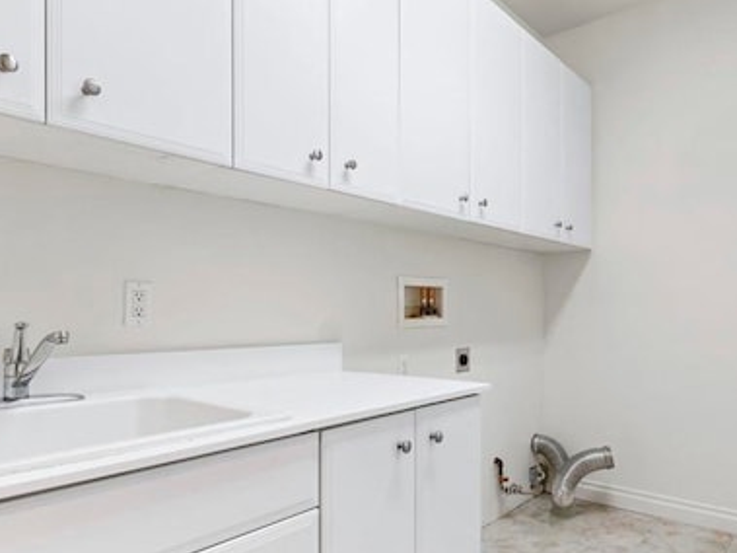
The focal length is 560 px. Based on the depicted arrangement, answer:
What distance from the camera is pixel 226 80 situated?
126 cm

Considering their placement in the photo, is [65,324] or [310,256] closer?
[65,324]

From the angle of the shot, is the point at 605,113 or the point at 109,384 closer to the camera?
the point at 109,384

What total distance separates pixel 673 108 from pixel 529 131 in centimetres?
93

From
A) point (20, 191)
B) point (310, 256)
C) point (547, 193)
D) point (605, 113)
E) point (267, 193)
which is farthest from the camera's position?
point (605, 113)

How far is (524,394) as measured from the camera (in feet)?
9.74

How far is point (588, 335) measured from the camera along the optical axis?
2.99 metres

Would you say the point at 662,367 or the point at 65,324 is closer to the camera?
the point at 65,324

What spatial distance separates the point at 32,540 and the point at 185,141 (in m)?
0.77

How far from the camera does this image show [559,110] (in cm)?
267

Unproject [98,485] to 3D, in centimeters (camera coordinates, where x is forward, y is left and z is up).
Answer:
(78, 37, -29)

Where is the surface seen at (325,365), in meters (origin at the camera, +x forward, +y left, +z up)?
(1.89, 0.14, -0.30)

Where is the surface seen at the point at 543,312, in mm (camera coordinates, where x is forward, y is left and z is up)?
(3172, -1022, -214)

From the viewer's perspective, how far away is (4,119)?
1.00 metres

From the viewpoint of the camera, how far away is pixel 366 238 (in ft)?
6.87

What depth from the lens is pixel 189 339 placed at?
1.54m

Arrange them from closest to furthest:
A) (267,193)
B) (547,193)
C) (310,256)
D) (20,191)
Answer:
(20,191)
(267,193)
(310,256)
(547,193)

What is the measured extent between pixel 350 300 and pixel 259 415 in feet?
3.13

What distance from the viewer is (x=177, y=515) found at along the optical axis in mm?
871

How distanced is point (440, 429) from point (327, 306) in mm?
705

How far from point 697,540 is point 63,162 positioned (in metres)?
2.82

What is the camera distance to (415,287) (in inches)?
90.8

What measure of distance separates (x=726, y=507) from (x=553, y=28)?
2.65 metres
